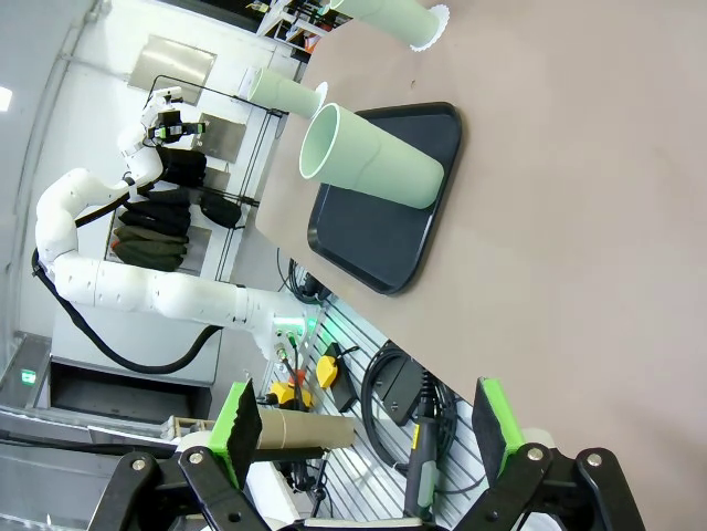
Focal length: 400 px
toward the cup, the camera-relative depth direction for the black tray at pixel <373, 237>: closer
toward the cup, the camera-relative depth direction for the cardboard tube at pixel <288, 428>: closer
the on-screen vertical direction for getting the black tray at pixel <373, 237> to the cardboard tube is down
